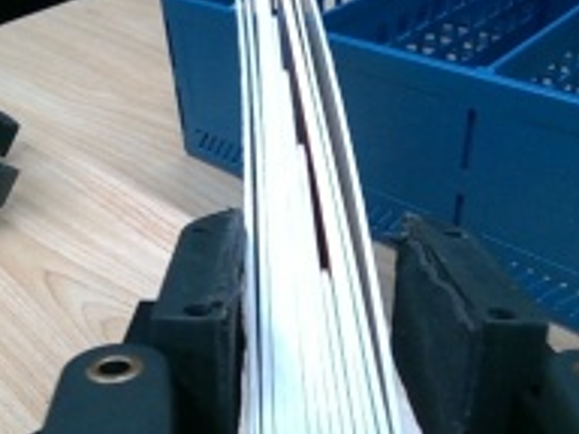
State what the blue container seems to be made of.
It seems to be made of plastic.
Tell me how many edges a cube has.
A cube has 12 edges.
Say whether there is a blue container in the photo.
Yes, there is a blue container behind the gripper.
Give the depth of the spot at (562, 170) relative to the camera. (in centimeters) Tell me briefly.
About 22.1 cm.
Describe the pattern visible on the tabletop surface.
The tabletop has a light wood-grain pattern.
